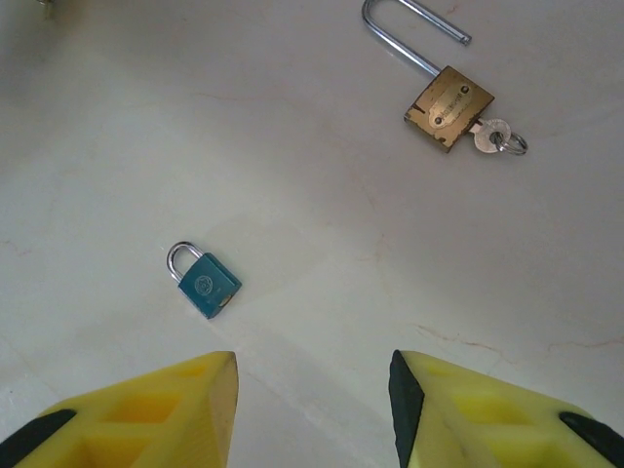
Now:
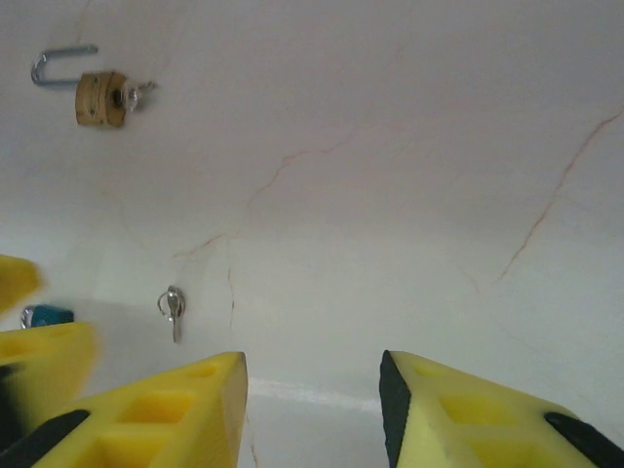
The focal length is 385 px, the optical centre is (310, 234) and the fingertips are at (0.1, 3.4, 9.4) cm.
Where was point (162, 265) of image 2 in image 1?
[399, 332]
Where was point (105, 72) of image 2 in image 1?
[483, 90]
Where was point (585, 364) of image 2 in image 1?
out of view
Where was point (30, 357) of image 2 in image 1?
out of view
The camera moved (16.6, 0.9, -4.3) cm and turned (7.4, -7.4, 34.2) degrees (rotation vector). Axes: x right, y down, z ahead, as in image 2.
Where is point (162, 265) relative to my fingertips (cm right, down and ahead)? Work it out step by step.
Same point in image 1: (399, 332)
Lens distortion: small
With the camera's turn undone = (399, 332) rotated by (-7.4, 7.4, -34.2) degrees = (513, 301)
Shift in x = 513 − 162 = 351 px
Pixels from centre = 513 − 310 = 203 px
Depth = (focal length × move right − pixels from centre × move ahead) ÷ shift = (385 × 16.6 − 203 × (-4.3)) ÷ 351 = (6391 − (-872.9)) ÷ 351 = 7263.9 ÷ 351 = 20.7 cm
Right of the camera = (x − centre x) × depth ÷ focal length = (162 − 310) × 20.7 ÷ 385 = -8.0 cm
Down from the camera = (y − centre y) × depth ÷ focal length = (265 − 234) × 20.7 ÷ 385 = 1.7 cm
Offset = (right, down, depth) − fingertips = (-8.0, 1.7, 20.7) − (0.1, 3.4, 9.4) = (-8.1, -1.7, 11.3) cm
If I closed now, would that point be between the fingertips? no
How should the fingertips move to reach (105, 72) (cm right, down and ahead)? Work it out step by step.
Same point in image 1: (483, 90)
Lens distortion: small
With the camera's turn undone = (483, 90) rotated by (-7.4, 7.4, -34.2) degrees = (433, 51)
Shift in x = 433 − 105 = 328 px
Pixels from centre = 433 − 310 = 123 px
Depth = (focal length × move right − pixels from centre × move ahead) ÷ shift = (385 × 16.6 − 123 × (-4.3)) ÷ 328 = (6391 − (-528.9)) ÷ 328 = 6919.9 ÷ 328 = 21.1 cm
Right of the camera ≈ -11.4 cm
Down from the camera ≈ -9.0 cm
Offset = (right, down, depth) − fingertips = (-11.4, -9.0, 21.1) − (0.1, 3.4, 9.4) = (-11.5, -12.4, 11.7) cm
If I closed now, would that point be between the fingertips? no
